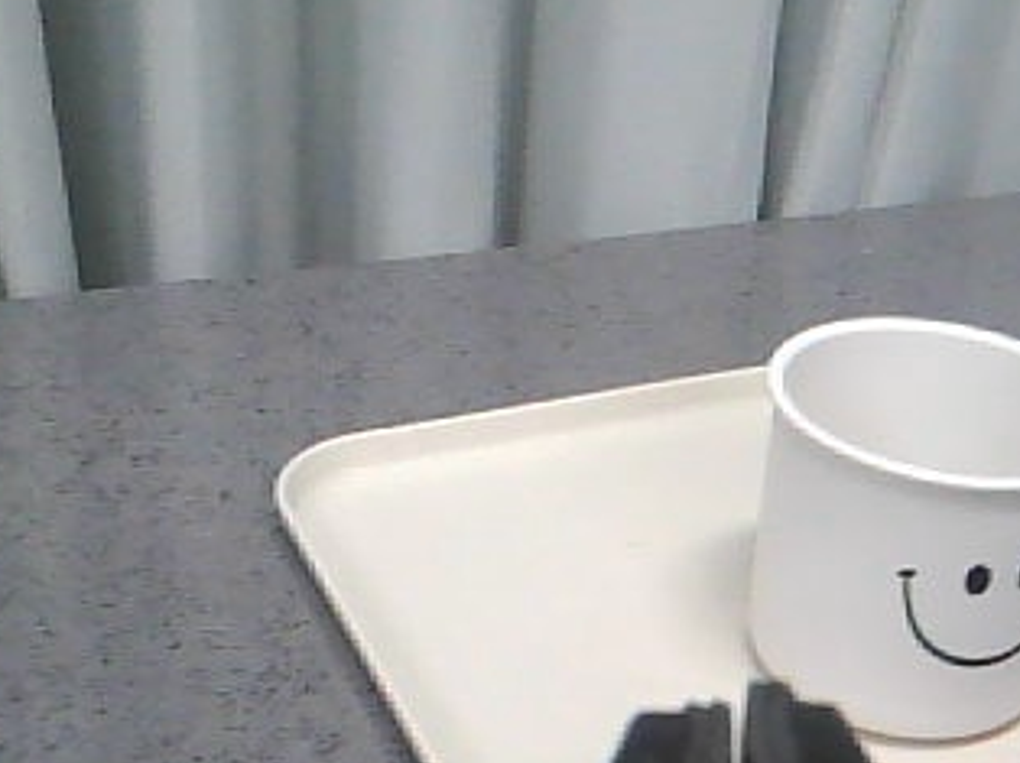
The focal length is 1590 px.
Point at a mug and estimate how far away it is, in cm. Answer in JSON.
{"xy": [933, 524], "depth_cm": 38.1}
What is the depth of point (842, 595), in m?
0.40
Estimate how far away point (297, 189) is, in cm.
66.9
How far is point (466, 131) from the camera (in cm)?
66.3
